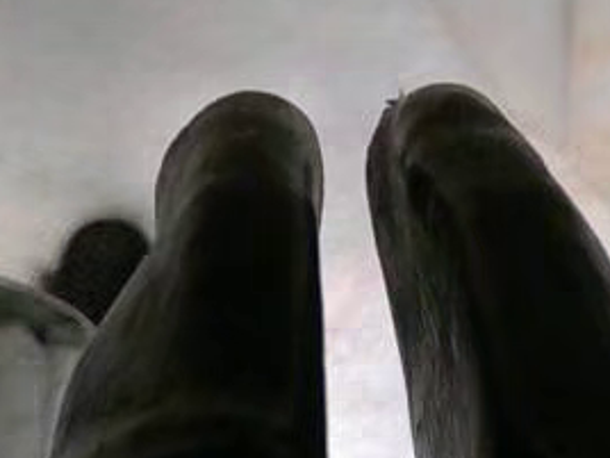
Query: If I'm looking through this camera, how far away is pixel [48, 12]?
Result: 60.0 centimetres
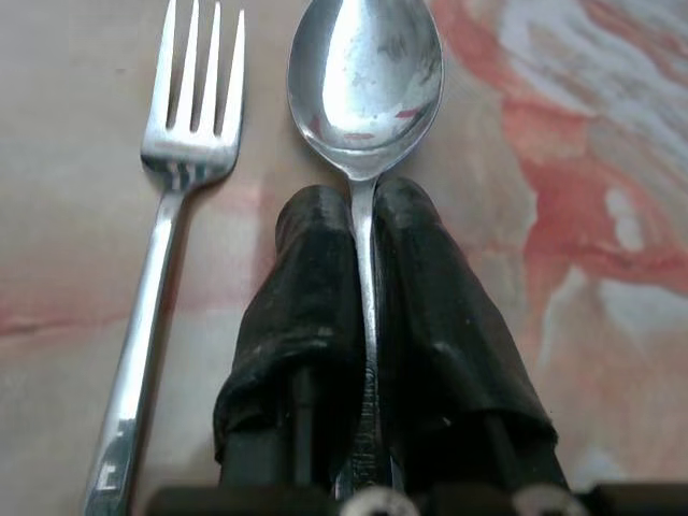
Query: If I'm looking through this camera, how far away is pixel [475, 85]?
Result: 15.8 centimetres
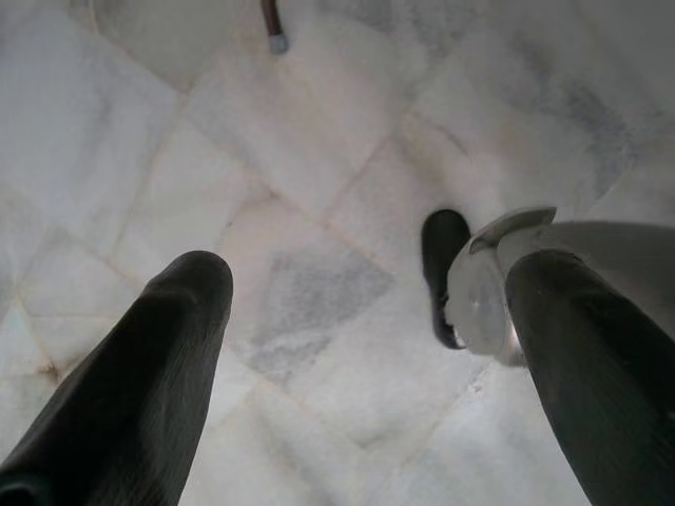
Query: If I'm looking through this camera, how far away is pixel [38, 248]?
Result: 65.0 centimetres
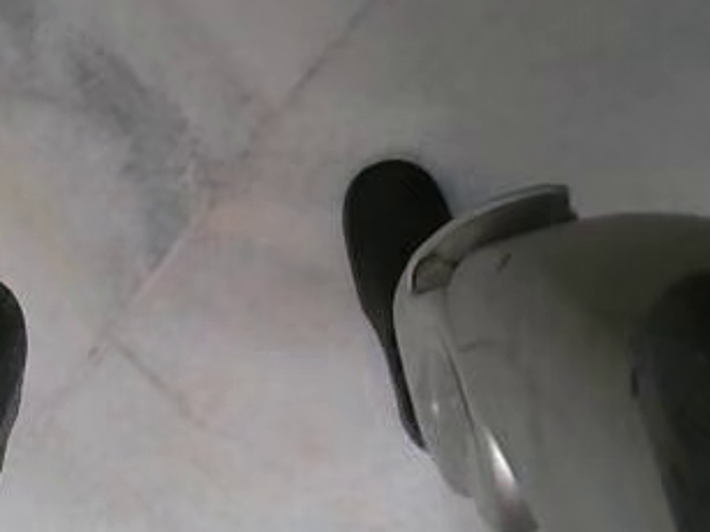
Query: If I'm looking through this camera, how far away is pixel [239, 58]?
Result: 57.5 centimetres
